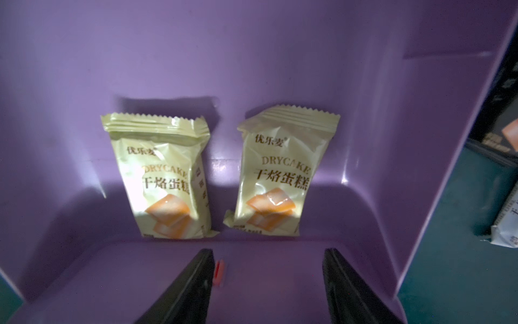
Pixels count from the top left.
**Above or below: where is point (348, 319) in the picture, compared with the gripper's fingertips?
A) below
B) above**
A

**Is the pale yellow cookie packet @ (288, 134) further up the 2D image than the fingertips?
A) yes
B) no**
A

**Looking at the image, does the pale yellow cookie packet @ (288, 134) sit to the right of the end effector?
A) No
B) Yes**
B

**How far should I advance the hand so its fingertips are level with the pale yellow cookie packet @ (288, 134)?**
3.0 cm.

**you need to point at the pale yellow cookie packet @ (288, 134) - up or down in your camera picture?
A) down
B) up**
B

